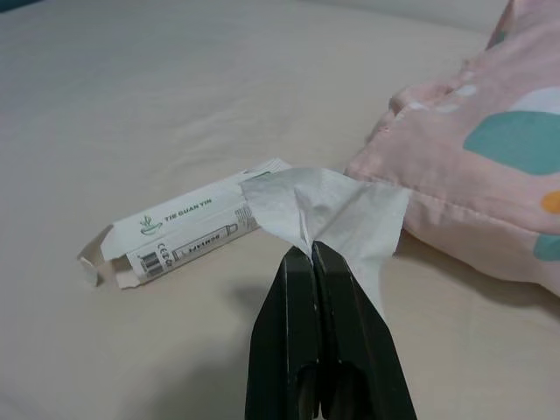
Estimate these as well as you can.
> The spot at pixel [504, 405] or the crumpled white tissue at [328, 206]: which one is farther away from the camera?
the spot at pixel [504, 405]
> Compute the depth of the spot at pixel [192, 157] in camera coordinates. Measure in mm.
approximately 345 mm
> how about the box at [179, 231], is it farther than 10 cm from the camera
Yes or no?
yes
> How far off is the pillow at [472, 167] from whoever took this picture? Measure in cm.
approximately 20.0 cm
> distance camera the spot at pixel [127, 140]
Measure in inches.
approximately 14.6 in
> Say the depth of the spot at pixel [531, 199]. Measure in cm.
approximately 18.3 cm
